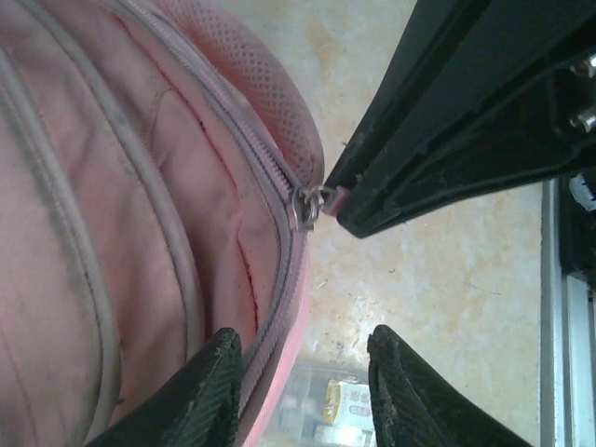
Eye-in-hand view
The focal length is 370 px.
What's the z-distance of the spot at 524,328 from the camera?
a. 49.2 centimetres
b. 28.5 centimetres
b. 28.5 centimetres
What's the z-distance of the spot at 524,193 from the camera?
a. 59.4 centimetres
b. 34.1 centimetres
b. 34.1 centimetres
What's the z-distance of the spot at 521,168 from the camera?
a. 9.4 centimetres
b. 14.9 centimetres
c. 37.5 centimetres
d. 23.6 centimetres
a. 9.4 centimetres
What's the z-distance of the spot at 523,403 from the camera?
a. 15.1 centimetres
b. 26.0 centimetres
b. 26.0 centimetres
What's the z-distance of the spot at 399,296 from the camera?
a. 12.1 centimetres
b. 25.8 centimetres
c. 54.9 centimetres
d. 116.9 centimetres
b. 25.8 centimetres
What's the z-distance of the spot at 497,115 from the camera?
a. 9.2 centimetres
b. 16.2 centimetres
a. 9.2 centimetres
